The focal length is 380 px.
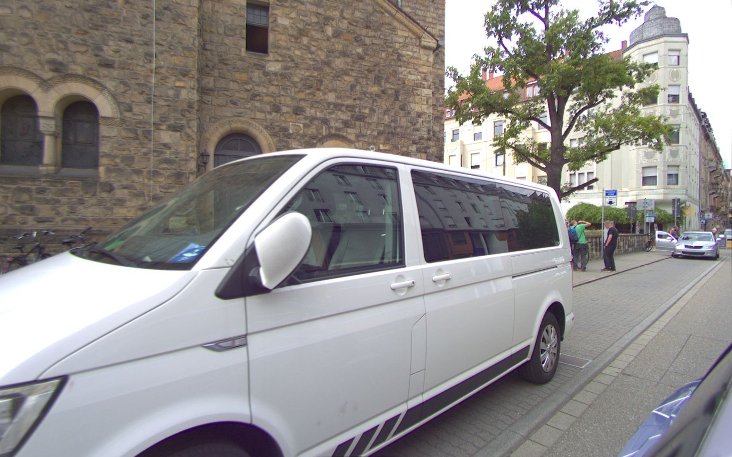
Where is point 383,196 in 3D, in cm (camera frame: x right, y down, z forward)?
(14, -16, 234)

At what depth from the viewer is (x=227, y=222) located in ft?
5.03

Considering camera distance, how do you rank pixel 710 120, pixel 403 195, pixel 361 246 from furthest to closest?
pixel 710 120 > pixel 361 246 > pixel 403 195

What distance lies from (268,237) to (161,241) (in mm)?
1682

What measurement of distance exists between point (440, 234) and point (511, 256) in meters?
1.03

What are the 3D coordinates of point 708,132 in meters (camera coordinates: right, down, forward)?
(47.70, -12.12, 52.03)

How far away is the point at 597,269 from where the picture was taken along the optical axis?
12560 millimetres

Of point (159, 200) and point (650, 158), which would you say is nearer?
point (159, 200)

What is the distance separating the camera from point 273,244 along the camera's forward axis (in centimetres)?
331

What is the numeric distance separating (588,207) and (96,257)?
145ft

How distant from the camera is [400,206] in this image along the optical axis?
2271 mm

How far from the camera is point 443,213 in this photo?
2349 millimetres

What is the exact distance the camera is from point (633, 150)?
120 ft

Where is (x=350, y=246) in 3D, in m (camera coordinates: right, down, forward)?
(-0.07, 0.15, 2.60)

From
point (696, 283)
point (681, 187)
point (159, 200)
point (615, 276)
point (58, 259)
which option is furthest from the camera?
point (681, 187)

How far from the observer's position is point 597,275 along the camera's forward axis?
11.3 m

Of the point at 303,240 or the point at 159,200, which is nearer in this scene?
the point at 159,200

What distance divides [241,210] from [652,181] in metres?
43.8

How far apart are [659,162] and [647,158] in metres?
1.01

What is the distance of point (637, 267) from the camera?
14345 millimetres

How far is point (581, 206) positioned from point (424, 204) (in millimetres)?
43077

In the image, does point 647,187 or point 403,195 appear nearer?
point 403,195

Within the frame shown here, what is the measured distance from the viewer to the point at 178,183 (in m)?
2.68
